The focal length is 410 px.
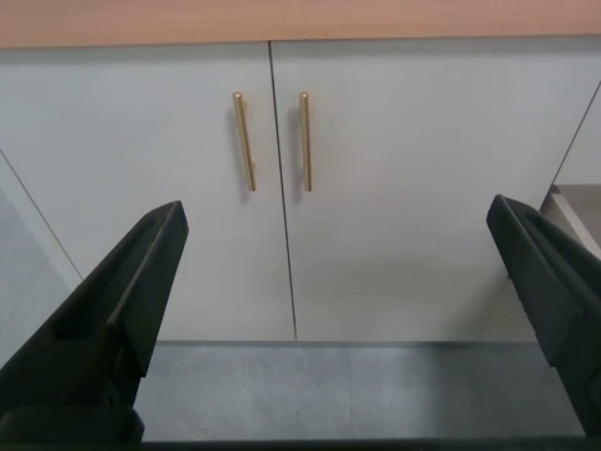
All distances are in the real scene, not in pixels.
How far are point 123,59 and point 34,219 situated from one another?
0.354 m

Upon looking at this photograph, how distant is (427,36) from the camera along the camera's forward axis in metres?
0.451

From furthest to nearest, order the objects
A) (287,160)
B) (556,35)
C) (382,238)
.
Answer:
(382,238) > (287,160) > (556,35)

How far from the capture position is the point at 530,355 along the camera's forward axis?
981 mm

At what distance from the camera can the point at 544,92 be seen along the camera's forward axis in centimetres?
50.1

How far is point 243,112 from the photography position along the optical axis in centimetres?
51.0

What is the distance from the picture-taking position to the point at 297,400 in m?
0.915

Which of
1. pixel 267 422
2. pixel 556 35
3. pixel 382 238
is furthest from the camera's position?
pixel 267 422

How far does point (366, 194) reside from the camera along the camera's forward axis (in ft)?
2.042

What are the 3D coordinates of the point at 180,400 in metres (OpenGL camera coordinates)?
(-0.274, -0.401, -0.923)

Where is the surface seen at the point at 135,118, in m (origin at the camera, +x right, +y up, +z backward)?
(-0.217, 0.141, -0.537)

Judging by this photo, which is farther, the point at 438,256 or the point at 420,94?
the point at 438,256

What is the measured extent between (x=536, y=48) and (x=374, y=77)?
0.188 m

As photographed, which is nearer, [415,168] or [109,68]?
[109,68]

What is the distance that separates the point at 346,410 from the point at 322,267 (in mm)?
375

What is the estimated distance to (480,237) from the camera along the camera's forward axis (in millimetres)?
685

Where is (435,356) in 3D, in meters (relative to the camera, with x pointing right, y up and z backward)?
(0.332, -0.323, -0.980)

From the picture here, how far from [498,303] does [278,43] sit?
0.673 metres

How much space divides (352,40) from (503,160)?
289 millimetres

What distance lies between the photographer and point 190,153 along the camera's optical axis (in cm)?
57.4

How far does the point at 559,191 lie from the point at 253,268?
52.5cm

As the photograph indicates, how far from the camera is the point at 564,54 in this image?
466 millimetres

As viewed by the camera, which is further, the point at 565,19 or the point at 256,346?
the point at 256,346
